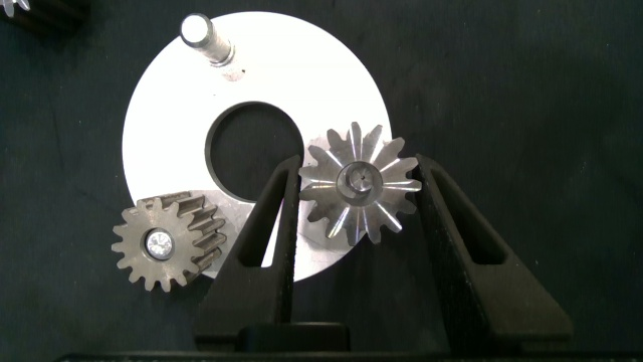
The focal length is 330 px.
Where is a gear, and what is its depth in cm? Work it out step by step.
Position in the image: (171, 242)
Endpoints: (160, 196), (177, 282)
Size in the image = √((177 − 160)² + (282 − 196)²) = 88 px
Physical size ≈ 3.9 cm
Depth = focal length × physical size / size in the image = 330 × 3.9 / 88 = 14.6 cm
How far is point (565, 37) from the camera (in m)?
0.16
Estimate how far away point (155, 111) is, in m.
0.17
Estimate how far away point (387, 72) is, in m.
0.16
